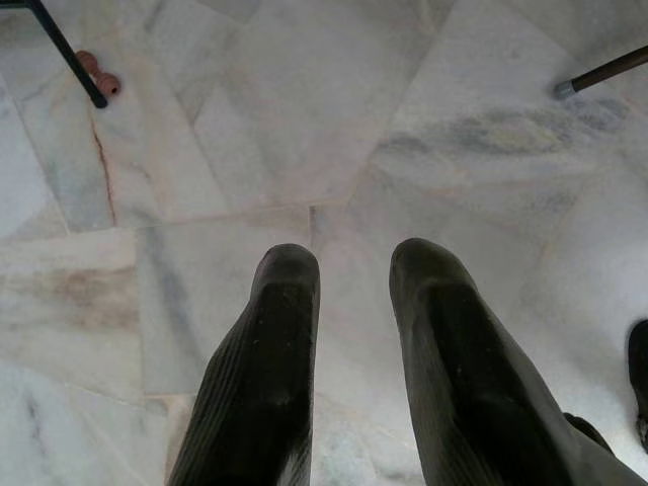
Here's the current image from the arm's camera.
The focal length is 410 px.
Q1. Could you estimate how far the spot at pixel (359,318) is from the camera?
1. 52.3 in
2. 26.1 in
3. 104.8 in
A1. 2. 26.1 in

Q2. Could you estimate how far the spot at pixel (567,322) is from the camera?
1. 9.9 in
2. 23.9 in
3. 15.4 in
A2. 2. 23.9 in

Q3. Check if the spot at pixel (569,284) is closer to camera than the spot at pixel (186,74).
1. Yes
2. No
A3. 1. Yes

